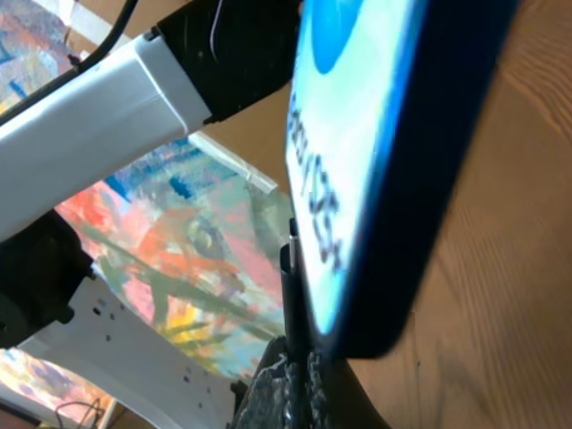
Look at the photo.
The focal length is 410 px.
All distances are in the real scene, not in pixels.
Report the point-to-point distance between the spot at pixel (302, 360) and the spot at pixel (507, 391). Roughly 35.6 centimetres
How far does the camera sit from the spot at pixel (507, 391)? Roughly 35.0 centimetres
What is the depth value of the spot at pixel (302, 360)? Roughly 7.8 centimetres
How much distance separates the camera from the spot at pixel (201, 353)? Roughly 133.0 centimetres
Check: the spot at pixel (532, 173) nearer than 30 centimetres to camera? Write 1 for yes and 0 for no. 0
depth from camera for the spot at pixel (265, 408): Roughly 6.2 centimetres
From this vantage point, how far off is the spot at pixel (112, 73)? Roughly 21.7 centimetres
